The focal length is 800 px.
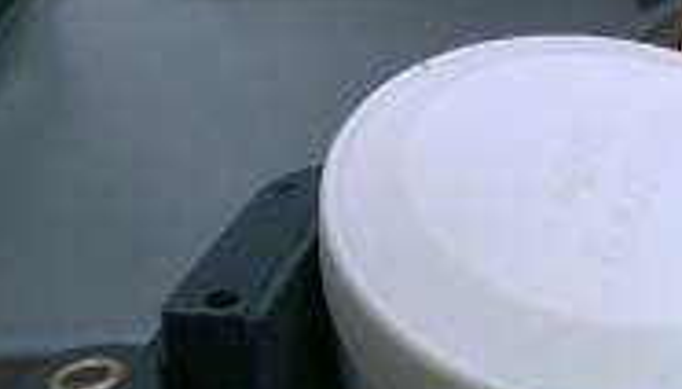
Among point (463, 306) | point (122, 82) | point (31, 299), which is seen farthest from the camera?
point (122, 82)

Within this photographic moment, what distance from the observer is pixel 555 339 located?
0.06 meters

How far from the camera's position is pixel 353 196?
77 mm

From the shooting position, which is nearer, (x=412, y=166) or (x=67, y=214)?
(x=412, y=166)

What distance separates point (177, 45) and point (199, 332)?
12.61 inches

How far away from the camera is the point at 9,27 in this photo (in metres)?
0.40

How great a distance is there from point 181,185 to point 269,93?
0.06m

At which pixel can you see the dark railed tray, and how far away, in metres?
(177, 20), 0.397 metres

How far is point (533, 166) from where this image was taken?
7.7 cm

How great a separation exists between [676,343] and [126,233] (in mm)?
243

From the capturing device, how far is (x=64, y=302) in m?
0.26

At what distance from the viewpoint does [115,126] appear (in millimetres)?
333

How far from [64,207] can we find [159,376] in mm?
238

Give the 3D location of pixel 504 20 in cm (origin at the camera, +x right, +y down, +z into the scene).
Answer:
(7.9, -8.5, 38.0)

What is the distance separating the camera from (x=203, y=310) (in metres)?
0.07

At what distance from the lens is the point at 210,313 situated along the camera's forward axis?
7.3 centimetres

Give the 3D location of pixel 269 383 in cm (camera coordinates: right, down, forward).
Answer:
(-0.6, 1.7, 7.5)

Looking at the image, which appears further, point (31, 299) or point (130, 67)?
point (130, 67)
